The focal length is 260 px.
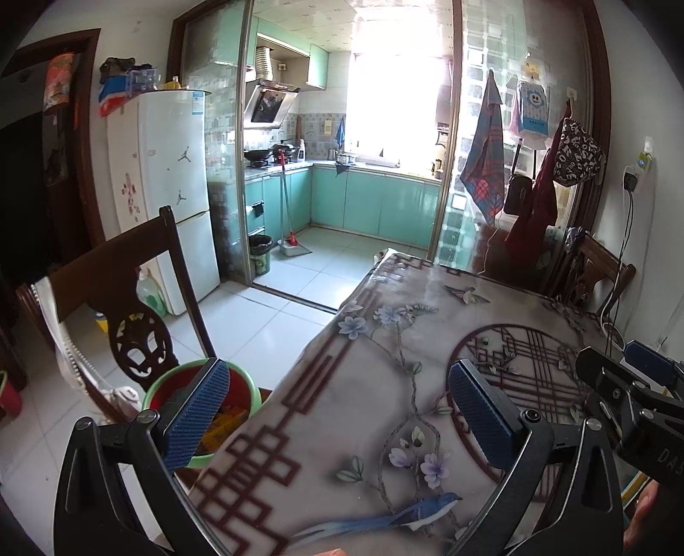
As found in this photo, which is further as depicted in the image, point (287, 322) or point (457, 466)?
point (287, 322)

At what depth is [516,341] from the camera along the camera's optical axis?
0.48 meters

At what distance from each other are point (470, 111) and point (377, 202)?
5.953ft

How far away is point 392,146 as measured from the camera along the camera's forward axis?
276.2 centimetres

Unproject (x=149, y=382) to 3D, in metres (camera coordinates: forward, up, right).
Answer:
(0.478, -0.244, -0.451)

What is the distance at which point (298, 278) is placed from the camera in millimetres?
2086

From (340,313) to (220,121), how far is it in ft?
5.40

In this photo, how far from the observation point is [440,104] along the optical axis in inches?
83.20

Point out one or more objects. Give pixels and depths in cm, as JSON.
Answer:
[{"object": "dark wooden chair", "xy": [128, 299], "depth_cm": 43.7}, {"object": "fridge", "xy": [171, 193], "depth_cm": 127.9}]

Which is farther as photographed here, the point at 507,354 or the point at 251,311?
the point at 251,311

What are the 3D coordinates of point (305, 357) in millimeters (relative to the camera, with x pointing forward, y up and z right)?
(438, -133, -56)

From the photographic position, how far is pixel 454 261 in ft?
4.16

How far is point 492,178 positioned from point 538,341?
30.61 inches

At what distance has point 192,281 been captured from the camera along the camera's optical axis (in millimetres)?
1634

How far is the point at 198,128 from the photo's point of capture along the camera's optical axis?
1272 mm

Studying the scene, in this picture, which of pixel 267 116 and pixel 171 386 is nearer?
pixel 171 386

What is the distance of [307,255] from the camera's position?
2432 mm

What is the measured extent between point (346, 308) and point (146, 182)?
1.35 meters
